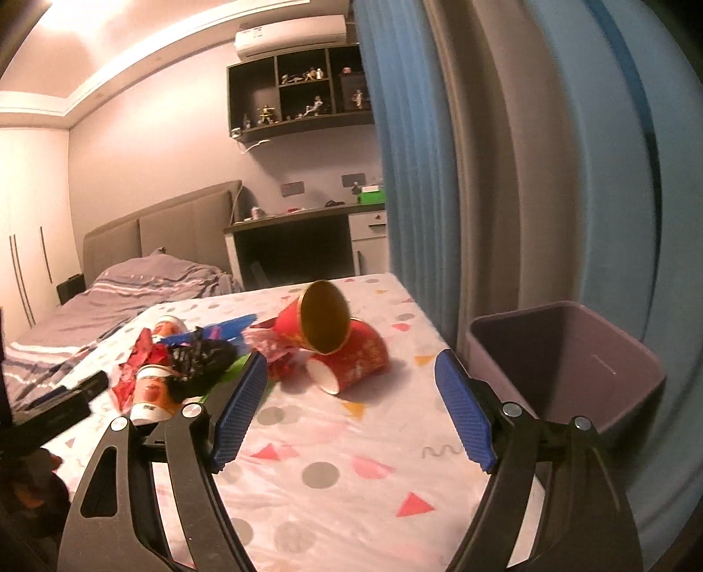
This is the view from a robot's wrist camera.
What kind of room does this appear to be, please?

It appears to be a bedroom.

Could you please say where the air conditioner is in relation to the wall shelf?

The air conditioner is above the dark wall shelf.

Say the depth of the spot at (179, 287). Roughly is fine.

In this image, the depth of the spot at (179, 287) is roughly 1.34m.

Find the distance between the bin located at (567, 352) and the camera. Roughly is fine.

The bin located at (567, 352) has a depth from the camera of 0.34m.

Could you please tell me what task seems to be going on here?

Clearing trash into a bin

